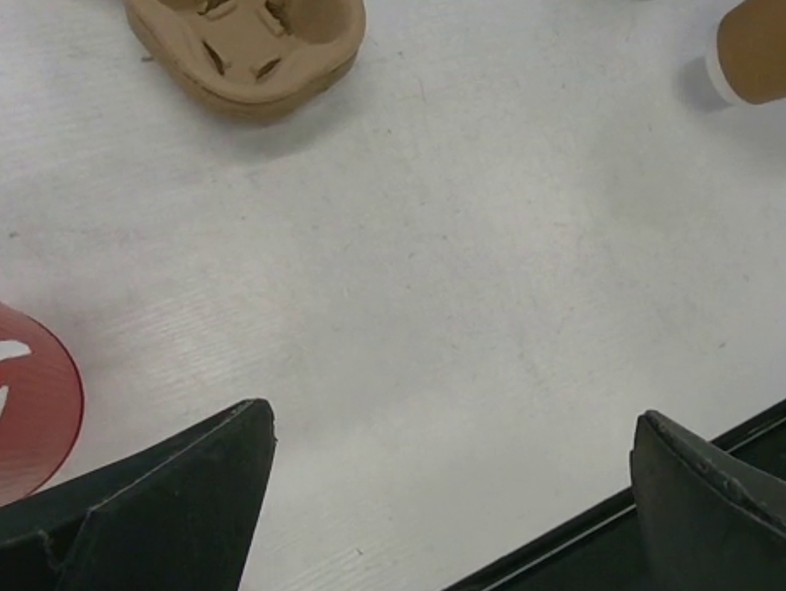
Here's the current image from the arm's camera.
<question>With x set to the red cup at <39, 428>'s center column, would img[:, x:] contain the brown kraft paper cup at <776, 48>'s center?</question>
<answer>Yes.</answer>
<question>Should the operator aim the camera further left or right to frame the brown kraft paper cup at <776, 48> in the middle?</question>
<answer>Right.</answer>
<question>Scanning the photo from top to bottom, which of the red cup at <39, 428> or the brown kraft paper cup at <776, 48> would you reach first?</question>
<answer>The brown kraft paper cup.</answer>
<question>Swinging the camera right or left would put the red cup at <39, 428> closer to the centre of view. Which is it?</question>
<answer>Left.</answer>
